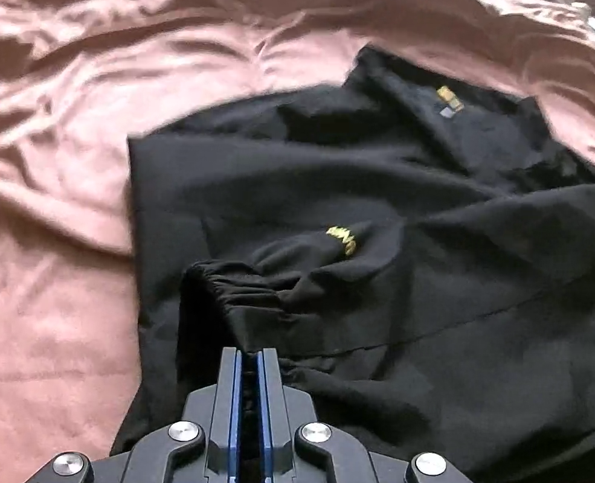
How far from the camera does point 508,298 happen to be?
213mm

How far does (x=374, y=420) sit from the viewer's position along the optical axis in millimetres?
155

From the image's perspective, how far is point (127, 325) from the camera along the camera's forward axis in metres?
0.190

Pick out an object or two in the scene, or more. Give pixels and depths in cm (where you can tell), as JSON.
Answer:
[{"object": "black jacket", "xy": [453, 229], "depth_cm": 22.7}, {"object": "gathered sleeve cuff", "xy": [236, 290]}]

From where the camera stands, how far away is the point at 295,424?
0.261 ft

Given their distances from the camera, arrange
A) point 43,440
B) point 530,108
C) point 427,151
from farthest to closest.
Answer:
point 530,108, point 427,151, point 43,440

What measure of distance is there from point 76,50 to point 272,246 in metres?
0.356

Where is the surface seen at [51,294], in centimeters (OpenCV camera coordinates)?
(-15.1, 3.2, 19.1)

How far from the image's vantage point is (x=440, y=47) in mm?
443

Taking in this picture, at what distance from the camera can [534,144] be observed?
12.61 inches

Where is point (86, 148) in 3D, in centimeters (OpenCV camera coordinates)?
(-17.2, -8.0, 26.3)

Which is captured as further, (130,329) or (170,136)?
(170,136)

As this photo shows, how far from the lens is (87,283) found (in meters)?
0.200

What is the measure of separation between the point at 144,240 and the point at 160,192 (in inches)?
1.36

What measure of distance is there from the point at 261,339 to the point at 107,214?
0.145 meters

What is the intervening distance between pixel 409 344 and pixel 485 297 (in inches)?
2.64

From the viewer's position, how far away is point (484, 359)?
0.187 m

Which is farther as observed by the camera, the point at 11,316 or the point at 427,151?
the point at 427,151
